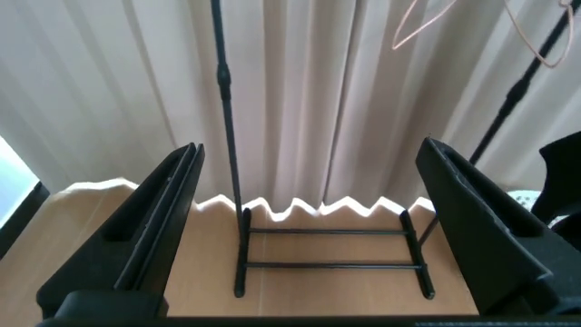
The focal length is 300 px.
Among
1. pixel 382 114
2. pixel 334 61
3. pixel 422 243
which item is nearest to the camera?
pixel 334 61

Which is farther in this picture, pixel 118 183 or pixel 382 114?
pixel 118 183

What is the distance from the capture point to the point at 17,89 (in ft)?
3.547

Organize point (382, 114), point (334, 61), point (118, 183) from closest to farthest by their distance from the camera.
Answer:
1. point (334, 61)
2. point (382, 114)
3. point (118, 183)

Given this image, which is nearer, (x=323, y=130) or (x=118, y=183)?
(x=323, y=130)

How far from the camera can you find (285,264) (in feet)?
4.076

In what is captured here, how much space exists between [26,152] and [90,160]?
0.273 metres

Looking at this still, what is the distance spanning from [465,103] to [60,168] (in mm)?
1753

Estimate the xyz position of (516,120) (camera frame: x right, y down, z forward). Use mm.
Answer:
(852, -158, 1115)

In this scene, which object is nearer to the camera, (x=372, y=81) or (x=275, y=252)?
(x=372, y=81)

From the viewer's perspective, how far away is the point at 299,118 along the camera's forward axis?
1111 mm

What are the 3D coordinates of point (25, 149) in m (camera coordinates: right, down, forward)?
(-1.170, -0.058, 1.306)

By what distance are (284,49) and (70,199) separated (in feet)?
4.377

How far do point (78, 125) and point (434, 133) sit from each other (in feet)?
4.603

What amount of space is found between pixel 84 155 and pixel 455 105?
5.013ft

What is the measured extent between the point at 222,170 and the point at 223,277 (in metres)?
0.445

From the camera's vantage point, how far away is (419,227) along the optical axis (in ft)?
4.609

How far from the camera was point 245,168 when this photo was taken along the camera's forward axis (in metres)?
1.277

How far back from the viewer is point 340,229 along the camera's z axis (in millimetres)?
1379

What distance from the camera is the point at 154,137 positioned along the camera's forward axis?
3.962ft

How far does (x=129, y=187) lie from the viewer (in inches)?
58.68

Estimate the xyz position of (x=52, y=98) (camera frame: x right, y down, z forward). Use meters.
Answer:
(-0.892, -0.240, 1.107)

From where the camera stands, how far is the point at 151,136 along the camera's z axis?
3.960ft
